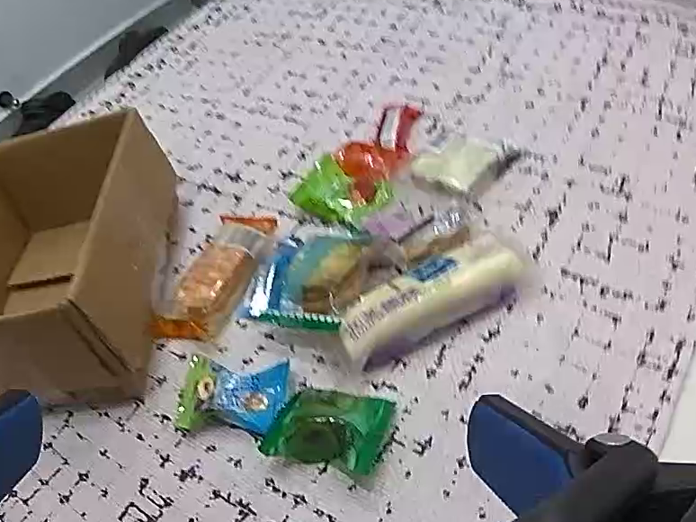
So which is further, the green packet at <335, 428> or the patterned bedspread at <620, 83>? The patterned bedspread is the farther one.
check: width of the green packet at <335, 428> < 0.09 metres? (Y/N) Y
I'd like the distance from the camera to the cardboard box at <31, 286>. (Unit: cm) I'd say 50.9 centimetres.
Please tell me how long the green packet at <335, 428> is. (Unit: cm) Around 5.7 centimetres, longest side.
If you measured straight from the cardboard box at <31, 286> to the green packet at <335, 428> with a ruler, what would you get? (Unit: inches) I get 11.6 inches.
